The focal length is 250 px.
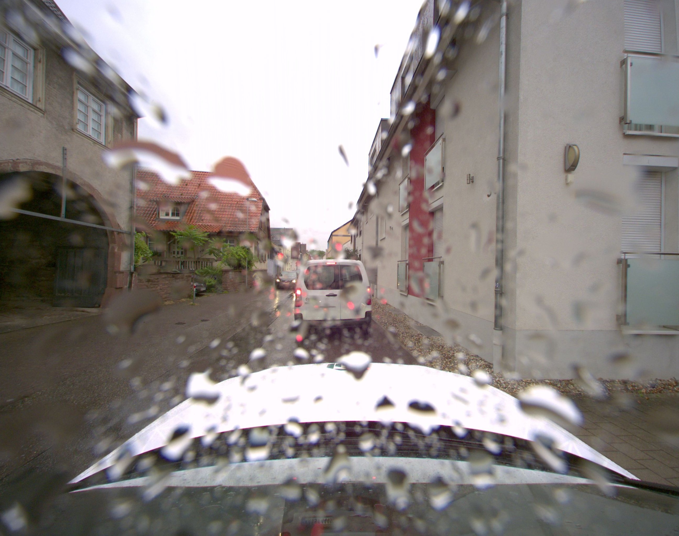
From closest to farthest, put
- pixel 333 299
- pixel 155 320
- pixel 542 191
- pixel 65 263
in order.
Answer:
pixel 542 191, pixel 333 299, pixel 155 320, pixel 65 263

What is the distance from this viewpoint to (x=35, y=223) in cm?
816

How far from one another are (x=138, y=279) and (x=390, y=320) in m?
9.08

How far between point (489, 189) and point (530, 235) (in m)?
1.06

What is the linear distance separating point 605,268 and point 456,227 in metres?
2.35

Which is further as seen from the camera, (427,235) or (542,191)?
(427,235)

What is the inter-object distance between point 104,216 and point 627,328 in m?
12.6

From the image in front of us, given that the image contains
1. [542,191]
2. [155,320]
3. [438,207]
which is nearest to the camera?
[542,191]

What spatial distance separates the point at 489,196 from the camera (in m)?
4.27

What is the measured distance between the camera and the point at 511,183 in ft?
12.3

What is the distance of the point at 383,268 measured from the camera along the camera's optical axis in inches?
491

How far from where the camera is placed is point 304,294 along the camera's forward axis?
18.2ft

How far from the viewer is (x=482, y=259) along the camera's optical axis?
175 inches

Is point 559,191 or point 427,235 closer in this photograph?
point 559,191

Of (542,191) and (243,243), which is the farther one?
(243,243)

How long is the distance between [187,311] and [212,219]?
41.6ft

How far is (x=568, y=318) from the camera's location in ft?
12.2

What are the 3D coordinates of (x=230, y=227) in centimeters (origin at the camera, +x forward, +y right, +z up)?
(1902, -853, 289)

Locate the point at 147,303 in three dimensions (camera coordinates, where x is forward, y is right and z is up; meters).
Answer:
(9.61, -7.45, -1.40)

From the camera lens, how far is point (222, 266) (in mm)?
18875

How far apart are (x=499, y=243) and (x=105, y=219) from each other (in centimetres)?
1079

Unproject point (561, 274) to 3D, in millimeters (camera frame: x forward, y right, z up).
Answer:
(3738, 3195, -117)

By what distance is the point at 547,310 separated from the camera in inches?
146
